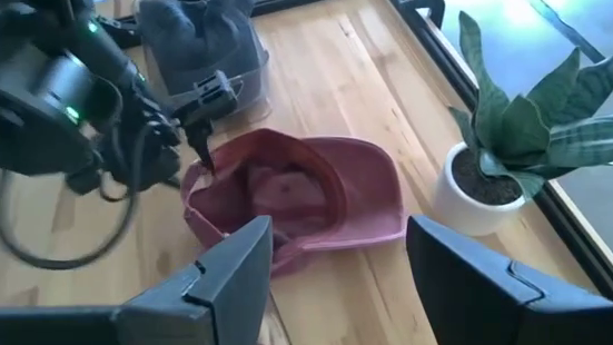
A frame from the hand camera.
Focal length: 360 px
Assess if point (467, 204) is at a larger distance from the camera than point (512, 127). Yes.
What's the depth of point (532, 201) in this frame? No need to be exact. 0.46 m.
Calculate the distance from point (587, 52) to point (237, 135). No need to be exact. 2.05 m.
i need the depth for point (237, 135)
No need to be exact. 0.55 m.
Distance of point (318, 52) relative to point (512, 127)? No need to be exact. 0.40 m.
